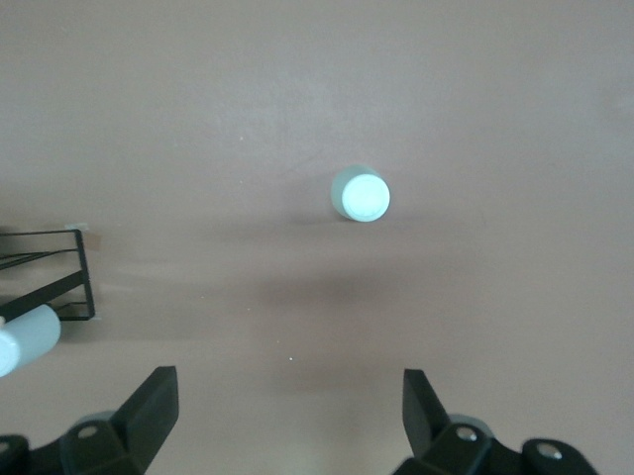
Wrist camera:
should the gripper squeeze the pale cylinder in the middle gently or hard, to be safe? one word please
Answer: gently
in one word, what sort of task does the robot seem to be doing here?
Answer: tidying
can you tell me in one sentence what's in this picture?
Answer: a black two-fingered gripper is over a plain greyish surface with a pale blue-green cylinder, probably a cup, near the middle and another one by a black frame at the left edge.
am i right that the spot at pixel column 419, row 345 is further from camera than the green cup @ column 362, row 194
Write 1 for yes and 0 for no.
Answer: 1
